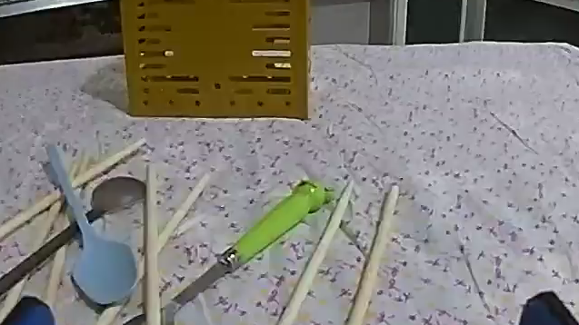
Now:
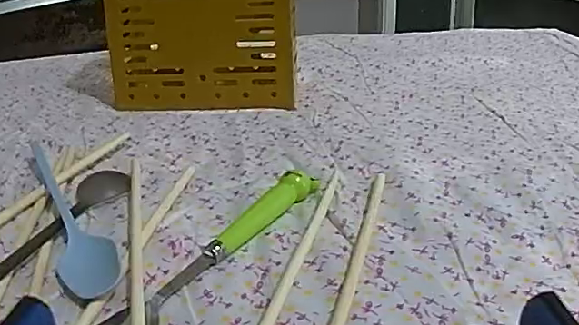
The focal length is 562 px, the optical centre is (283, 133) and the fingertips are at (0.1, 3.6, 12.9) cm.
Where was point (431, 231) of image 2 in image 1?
[443, 244]
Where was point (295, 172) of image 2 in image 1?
[310, 182]
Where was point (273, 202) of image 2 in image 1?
[287, 212]
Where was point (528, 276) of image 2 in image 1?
[538, 290]
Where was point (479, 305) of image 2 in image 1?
[490, 317]
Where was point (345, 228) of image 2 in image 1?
[359, 239]
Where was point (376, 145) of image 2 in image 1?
[390, 156]
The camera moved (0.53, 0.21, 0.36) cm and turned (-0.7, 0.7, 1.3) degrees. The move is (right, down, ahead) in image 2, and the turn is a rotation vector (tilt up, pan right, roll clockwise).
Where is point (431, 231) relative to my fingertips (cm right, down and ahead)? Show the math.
In image 1: (443, 244)
Lens distortion: small
With the camera's turn undone = (443, 244) rotated by (0.7, -0.7, -1.3) degrees = (438, 233)
Shift in x = 438 − 431 = 7 px, too small to triangulate
Depth ≈ 27.9 cm
Right of the camera ≈ 7.6 cm
Down from the camera ≈ 5.1 cm
From the fingertips = (right, down, depth) − fingertips = (7.6, 5.1, 27.9) − (0.1, 3.6, 12.9) = (7.5, 1.5, 15.0) cm
Between the fingers? no
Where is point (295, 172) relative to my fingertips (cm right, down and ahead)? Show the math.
In image 1: (310, 182)
Lens distortion: small
With the camera's turn undone = (310, 182) rotated by (0.7, -0.7, -1.3) degrees = (304, 175)
Shift in x = 304 − 295 = 9 px, too small to triangulate
Depth ≈ 31.7 cm
Right of the camera = (x − centre x) × depth ÷ focal length = (295 − 283) × 31.7 ÷ 562 = 0.7 cm
Down from the camera = (y − centre y) × depth ÷ focal length = (172 − 133) × 31.7 ÷ 562 = 2.2 cm
From the fingertips = (right, down, depth) − fingertips = (0.7, 2.2, 31.7) − (0.1, 3.6, 12.9) = (0.6, -1.4, 18.8) cm
Between the fingers? no
